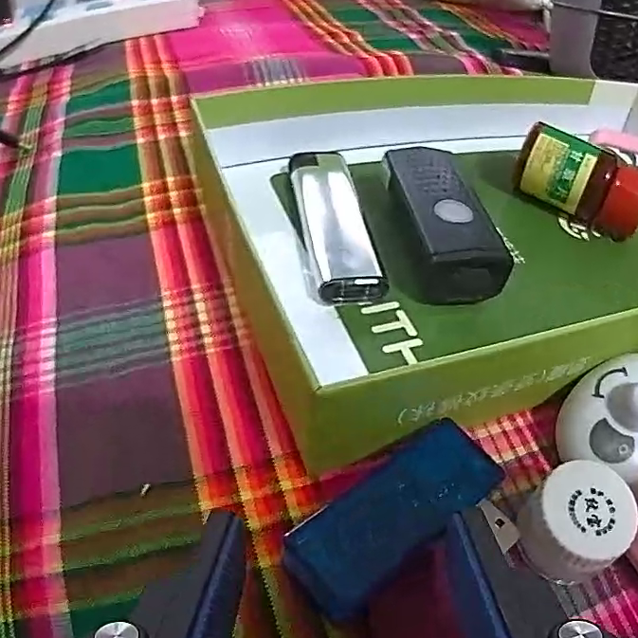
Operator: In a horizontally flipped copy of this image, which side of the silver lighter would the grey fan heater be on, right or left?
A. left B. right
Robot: A
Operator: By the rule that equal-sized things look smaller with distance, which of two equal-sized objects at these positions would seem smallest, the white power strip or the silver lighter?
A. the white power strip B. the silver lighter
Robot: A
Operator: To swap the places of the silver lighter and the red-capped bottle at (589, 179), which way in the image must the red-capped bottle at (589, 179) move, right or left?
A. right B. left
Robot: B
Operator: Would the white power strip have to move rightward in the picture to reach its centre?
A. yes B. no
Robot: A
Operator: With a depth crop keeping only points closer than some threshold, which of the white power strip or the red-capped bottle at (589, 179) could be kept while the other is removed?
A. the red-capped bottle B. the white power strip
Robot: A
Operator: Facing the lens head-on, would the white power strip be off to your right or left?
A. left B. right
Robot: B
